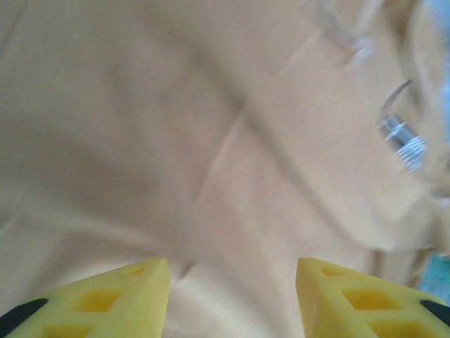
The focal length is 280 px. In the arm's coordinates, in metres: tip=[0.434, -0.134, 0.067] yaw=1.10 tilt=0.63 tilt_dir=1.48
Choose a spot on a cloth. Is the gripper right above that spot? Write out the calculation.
Cloth: at (202, 135)
Going straight down, the gripper lands at: (175, 224)
Gap right in the picture: about 0.015 m
Gap up in the picture: about 0.041 m
Picture right, in the arm's axes = (cos(yaw), sin(yaw)) = (cos(1.10), sin(1.10)) = (0.454, 0.891)
Picture up, in the arm's axes = (-sin(yaw), cos(yaw)) = (-0.891, 0.454)
Move = gap right * picture right + gap up * picture up = 0.015 * (0.454, 0.891) + 0.041 * (-0.891, 0.454) = (-0.030, 0.032) m
Target = tip + move = (0.434, -0.134) + (-0.030, 0.032) = (0.404, -0.102) m
Distance to move = sqrt((-0.030)^2 + 0.032^2) = 0.044 m
Lined up (within 0.02 m)? 0.044 >= 0.02, so no
